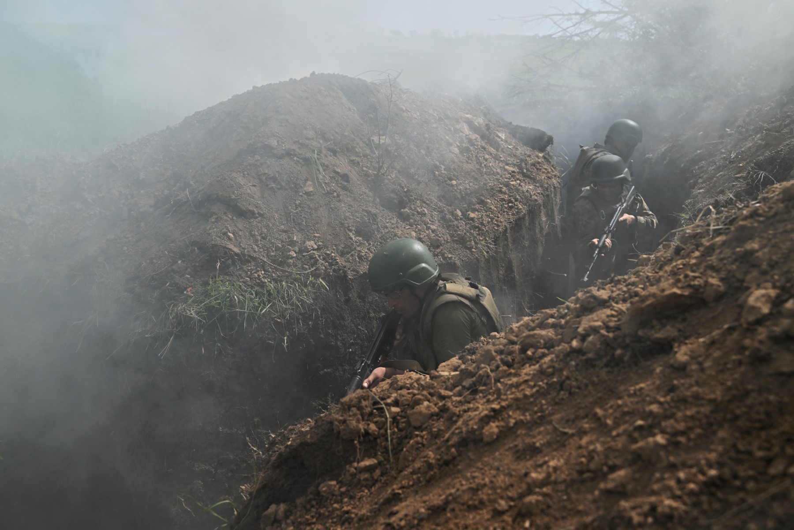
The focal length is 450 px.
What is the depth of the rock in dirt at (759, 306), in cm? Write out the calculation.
Endpoints: (742, 325), (778, 290)
True span: about 16.1 cm
Span in the image = sqrt((778 - 742)^2 + (325 - 290)^2) = 50 px
Depth = focal length * true span / span in the image = 450 * 16.1 / 50 = 144.9 cm
